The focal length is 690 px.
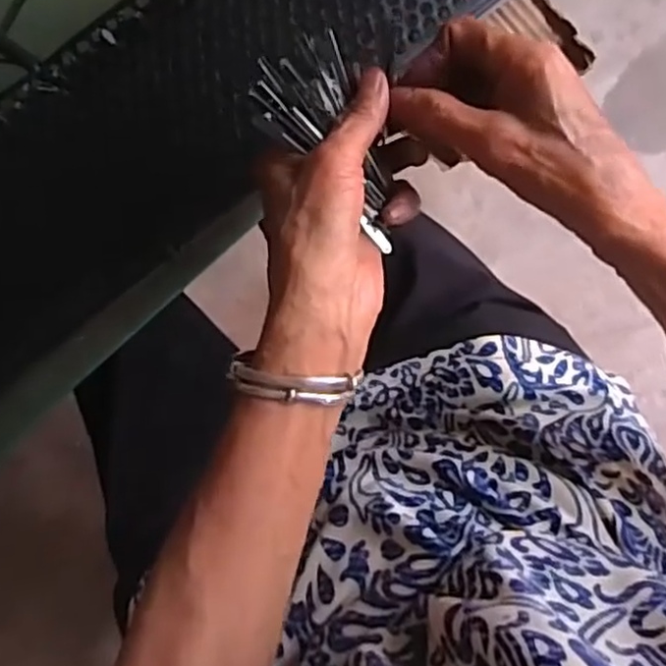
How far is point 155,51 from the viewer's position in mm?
393

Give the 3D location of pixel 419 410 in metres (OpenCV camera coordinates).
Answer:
(0.058, 0.045, 0.520)

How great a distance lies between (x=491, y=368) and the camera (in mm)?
499

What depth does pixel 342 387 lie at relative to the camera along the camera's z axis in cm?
31.9

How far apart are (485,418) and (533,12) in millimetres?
276

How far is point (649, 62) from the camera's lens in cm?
106.4

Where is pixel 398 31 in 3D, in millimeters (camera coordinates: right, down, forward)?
(40, -185, 395)

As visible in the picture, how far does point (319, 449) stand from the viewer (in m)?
0.331

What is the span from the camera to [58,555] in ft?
3.572

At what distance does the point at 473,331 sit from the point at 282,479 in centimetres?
23.2

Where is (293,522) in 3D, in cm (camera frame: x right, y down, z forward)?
(-2.0, 7.7, 33.6)

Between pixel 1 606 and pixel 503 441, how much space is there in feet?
2.977

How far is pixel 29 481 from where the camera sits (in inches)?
40.83

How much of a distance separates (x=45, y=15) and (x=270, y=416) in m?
0.347

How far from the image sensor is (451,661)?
0.327m

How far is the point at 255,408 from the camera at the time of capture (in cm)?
31.7
